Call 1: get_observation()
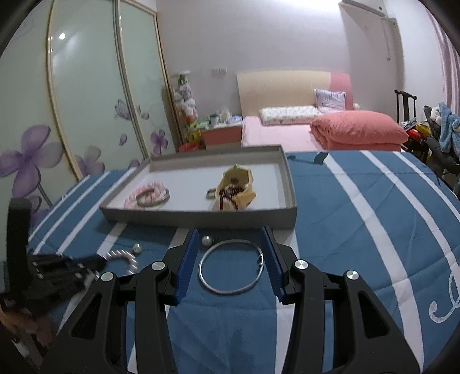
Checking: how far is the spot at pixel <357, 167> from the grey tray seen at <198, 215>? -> approximately 12.8 in
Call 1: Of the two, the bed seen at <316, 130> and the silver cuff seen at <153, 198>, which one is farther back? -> the bed
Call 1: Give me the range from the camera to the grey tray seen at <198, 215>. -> approximately 8.4 in
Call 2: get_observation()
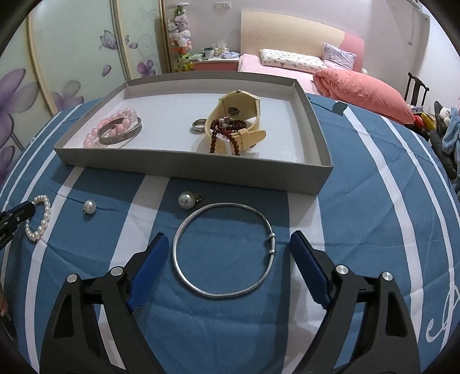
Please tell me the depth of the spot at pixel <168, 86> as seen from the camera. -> approximately 10.5 in
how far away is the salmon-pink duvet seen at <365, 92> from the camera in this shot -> approximately 27.3 in
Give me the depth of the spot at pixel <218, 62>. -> approximately 57.1 in
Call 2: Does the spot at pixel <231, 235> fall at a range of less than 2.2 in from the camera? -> no
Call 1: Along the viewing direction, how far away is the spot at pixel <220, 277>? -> approximately 6.6 in
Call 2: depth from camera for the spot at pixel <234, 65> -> approximately 57.4 in
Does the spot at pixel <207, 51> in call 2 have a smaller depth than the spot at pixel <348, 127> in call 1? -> no
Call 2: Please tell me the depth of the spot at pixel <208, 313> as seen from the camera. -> approximately 3.5 in
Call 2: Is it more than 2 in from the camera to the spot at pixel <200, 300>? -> yes
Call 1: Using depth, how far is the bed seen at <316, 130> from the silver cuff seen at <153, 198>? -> approximately 53.8 in
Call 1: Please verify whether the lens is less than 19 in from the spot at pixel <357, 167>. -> yes
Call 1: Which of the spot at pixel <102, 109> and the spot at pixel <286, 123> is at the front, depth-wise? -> the spot at pixel <102, 109>
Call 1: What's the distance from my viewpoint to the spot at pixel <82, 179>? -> approximately 20.5 in
